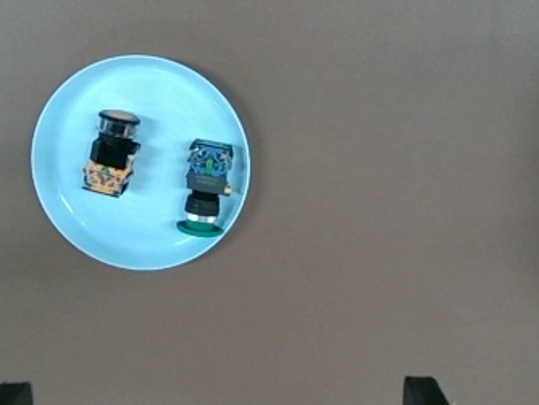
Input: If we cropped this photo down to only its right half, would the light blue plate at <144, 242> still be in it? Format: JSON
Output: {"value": "no"}
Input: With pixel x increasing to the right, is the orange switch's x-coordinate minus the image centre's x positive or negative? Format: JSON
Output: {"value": "negative"}
